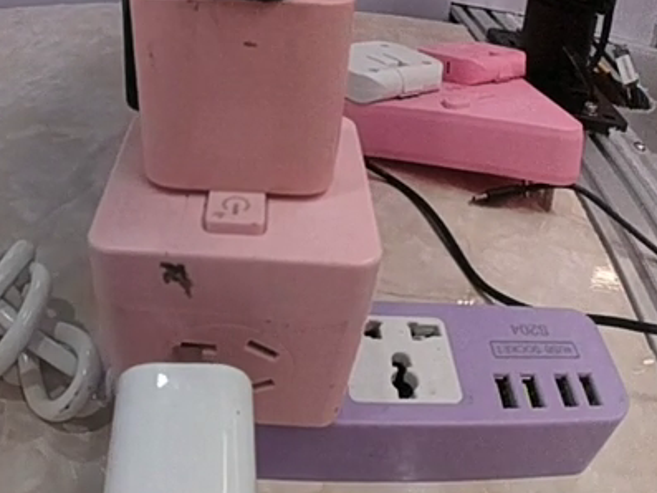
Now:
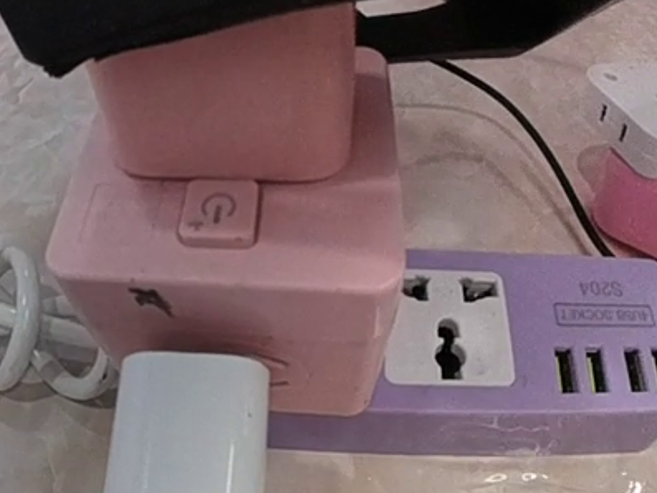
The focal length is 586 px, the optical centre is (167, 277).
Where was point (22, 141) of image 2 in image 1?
out of view
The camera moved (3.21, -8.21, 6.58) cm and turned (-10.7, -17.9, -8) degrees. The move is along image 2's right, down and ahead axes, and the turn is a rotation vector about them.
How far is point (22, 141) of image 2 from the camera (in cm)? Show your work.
Match in image 1: out of view, so can't triangulate
Depth by eye ≈ 28.2 cm
